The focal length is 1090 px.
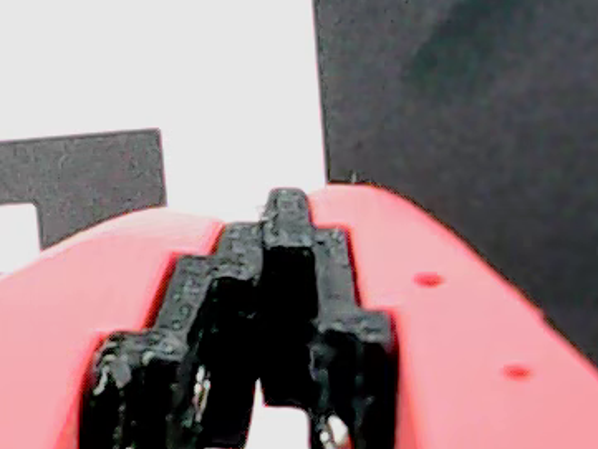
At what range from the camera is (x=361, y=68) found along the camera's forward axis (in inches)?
3.18

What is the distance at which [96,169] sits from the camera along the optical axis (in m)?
0.081

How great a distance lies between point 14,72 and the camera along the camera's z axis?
80mm

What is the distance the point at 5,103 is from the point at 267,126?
0.78 inches

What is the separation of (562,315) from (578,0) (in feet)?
0.078

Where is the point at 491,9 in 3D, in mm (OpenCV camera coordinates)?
(14, -16, 81)

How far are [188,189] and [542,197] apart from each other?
0.087 feet

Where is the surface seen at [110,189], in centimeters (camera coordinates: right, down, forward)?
(-1.4, -0.3, 8.1)

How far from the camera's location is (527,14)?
8.1cm

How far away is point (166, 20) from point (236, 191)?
0.54 inches

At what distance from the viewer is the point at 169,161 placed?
3.18 inches

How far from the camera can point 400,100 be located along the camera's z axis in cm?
8.1

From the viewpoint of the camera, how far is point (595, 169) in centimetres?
8.2

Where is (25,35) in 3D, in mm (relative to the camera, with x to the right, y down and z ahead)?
(-20, -14, 80)

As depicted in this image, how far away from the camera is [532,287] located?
82 mm

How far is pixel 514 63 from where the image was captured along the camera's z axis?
8.1 cm
